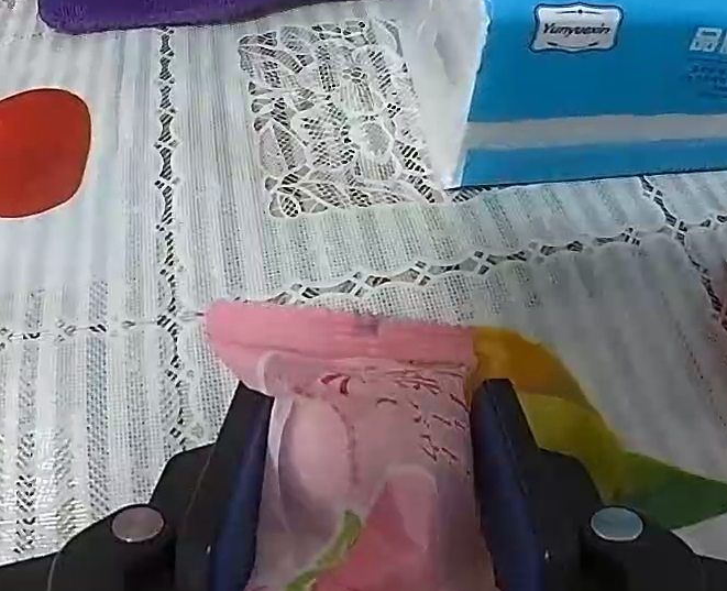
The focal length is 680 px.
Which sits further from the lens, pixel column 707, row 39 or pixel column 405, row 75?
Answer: pixel column 405, row 75
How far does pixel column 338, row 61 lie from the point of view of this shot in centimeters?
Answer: 18.9
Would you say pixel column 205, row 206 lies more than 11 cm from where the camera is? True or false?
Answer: true
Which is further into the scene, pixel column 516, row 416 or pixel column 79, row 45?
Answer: pixel column 79, row 45
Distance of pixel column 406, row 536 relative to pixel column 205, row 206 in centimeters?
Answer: 9.7
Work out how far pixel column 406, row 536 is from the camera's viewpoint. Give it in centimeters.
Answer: 9.0
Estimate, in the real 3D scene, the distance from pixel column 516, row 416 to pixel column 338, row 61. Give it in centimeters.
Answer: 12.7
